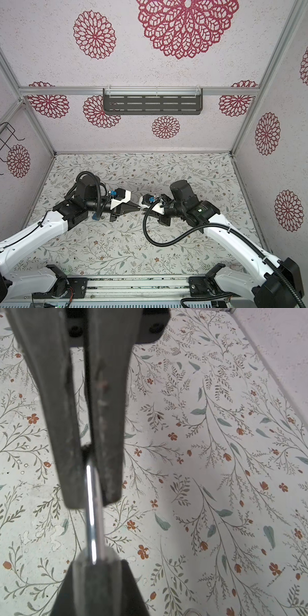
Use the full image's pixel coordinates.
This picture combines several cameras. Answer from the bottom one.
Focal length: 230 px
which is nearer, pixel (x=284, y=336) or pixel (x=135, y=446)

pixel (x=135, y=446)

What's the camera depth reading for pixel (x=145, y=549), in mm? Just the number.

328

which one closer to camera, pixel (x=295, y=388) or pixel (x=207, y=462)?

pixel (x=207, y=462)

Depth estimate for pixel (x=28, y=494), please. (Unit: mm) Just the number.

290

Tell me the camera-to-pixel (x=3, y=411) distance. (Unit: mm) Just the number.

321

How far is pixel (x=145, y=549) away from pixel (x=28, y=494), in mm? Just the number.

177

